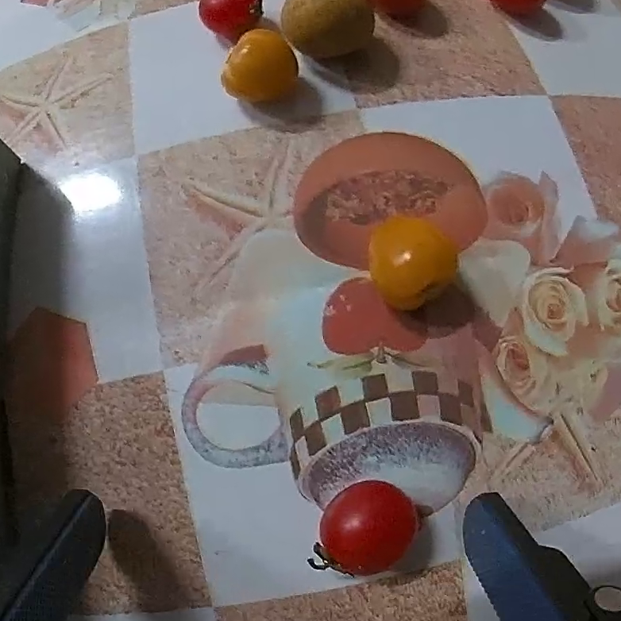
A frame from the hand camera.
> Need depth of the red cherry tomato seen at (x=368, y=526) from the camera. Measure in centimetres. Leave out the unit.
10.0
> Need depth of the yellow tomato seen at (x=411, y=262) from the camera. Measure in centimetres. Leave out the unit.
10.5
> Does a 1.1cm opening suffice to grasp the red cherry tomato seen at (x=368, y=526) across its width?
no
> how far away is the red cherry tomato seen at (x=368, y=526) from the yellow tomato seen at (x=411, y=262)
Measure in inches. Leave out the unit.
2.3
